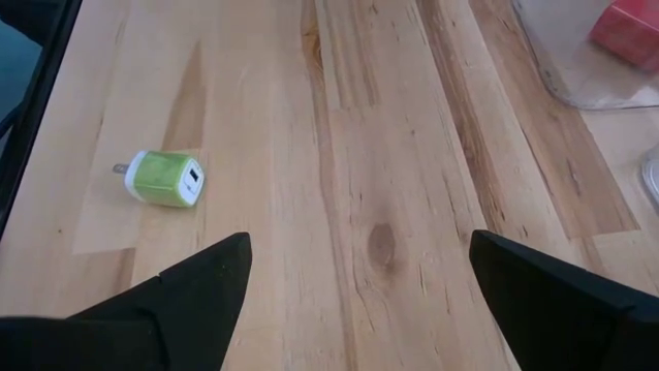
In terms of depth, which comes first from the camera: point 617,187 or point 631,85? point 617,187
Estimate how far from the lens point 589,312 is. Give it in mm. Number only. 63
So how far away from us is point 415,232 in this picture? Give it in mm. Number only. 204
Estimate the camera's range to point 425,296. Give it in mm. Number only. 187
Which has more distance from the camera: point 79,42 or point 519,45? point 79,42
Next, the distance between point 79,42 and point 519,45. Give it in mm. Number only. 381
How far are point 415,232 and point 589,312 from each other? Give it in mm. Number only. 141
